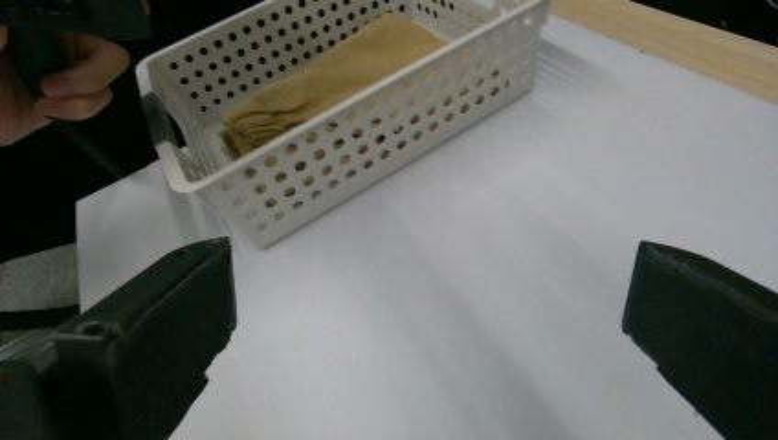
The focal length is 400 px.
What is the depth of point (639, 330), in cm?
8.1
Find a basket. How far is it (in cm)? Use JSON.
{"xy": [274, 187], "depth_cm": 26.5}
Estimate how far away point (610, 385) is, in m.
0.20
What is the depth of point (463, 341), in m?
0.23
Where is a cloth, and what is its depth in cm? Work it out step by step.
Pixel: (393, 41)
Opposite edges: (221, 136), (418, 27)
Apparent span = √((418 - 221)² + (136 - 27)²) = 225 px
True span ≈ 22.4 cm
Distance from the camera = focal length × true span / apparent span = 400 × 22.4 / 225 = 39.8 cm
